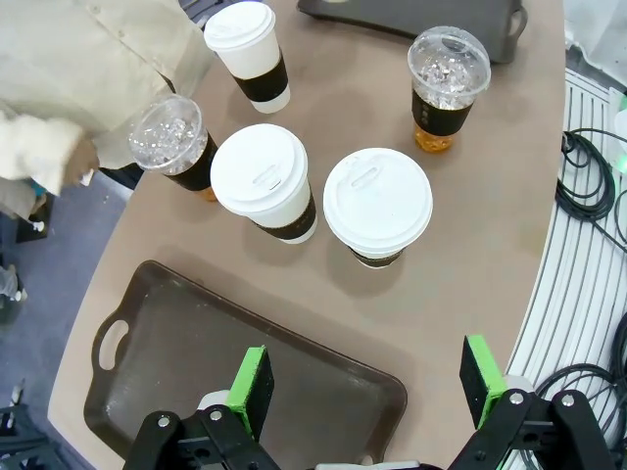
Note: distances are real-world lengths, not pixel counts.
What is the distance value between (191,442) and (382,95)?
50.7 cm

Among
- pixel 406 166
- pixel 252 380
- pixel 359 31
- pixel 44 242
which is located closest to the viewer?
pixel 252 380

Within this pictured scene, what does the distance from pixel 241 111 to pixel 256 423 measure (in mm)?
501

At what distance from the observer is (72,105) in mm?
443

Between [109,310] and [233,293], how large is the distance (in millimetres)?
214

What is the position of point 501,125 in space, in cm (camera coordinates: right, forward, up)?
(27.4, 44.9, 16.7)

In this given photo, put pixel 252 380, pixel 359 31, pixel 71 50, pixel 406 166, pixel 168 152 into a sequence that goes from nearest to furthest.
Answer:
pixel 252 380
pixel 406 166
pixel 168 152
pixel 71 50
pixel 359 31

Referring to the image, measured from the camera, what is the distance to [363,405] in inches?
15.12

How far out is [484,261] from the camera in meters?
0.408

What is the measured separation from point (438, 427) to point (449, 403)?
32mm

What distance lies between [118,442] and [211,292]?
280mm

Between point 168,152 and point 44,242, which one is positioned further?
point 44,242

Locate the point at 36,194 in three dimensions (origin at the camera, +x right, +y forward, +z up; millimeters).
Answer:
(-1573, 1575, 262)

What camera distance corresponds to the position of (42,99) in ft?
1.309

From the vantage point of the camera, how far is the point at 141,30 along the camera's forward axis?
1.516ft

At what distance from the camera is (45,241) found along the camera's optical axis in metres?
1.604

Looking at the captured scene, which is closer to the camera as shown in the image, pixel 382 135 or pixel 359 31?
pixel 382 135

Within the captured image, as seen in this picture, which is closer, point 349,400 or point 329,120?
point 349,400

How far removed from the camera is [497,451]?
67 millimetres

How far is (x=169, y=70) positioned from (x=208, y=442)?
618 millimetres

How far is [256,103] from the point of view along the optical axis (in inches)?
19.30

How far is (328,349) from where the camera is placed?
1.255 feet

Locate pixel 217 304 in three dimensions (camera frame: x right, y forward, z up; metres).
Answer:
(-0.122, 0.440, -0.082)
